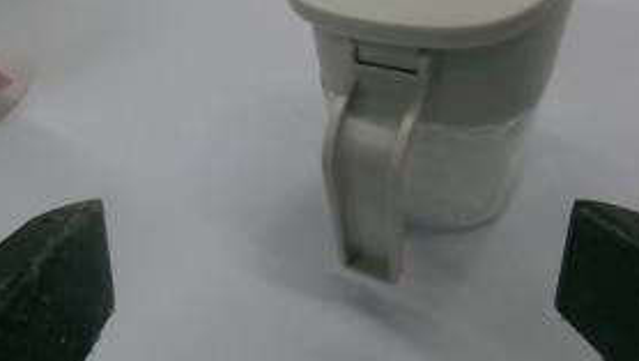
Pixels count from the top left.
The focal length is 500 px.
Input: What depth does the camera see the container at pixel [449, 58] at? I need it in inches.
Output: The container at pixel [449, 58] sits about 5.0 inches away.
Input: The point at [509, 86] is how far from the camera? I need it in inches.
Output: 5.4 inches.
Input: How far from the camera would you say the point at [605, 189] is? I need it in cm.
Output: Looks like 20.7 centimeters.
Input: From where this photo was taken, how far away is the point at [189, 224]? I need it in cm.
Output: The camera is 23.2 centimeters from the point at [189, 224].
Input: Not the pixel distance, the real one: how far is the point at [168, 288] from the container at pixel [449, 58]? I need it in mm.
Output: Close to 153 millimeters.
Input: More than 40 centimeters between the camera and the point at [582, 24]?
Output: no
